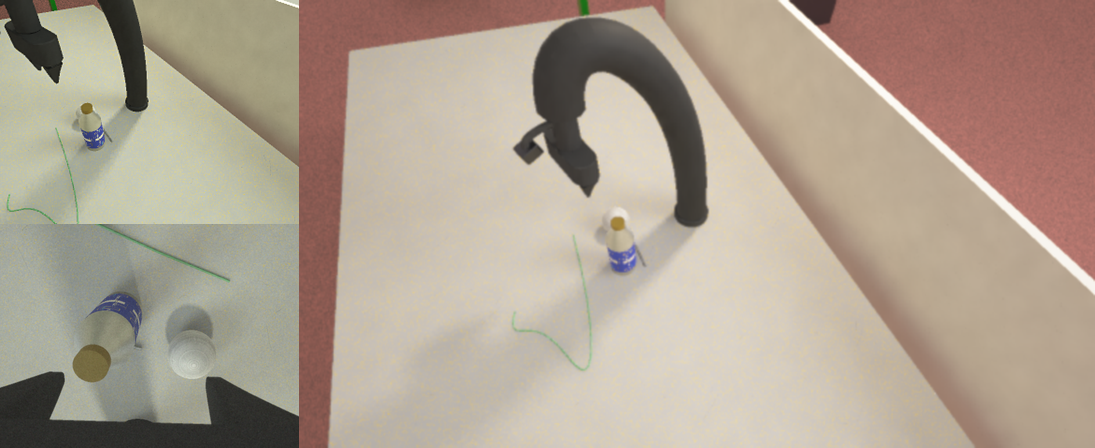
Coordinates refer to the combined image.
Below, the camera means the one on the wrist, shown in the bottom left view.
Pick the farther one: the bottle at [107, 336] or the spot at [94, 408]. That's the spot at [94, 408].
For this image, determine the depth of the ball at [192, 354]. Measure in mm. 334 mm from the camera.
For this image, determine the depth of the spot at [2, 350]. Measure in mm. Roughly 420 mm from the viewpoint.
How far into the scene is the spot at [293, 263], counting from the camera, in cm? Around 34.8 cm.
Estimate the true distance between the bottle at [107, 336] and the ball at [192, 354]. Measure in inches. Close to 5.0 in.
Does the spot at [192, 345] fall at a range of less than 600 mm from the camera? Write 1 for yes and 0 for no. 1
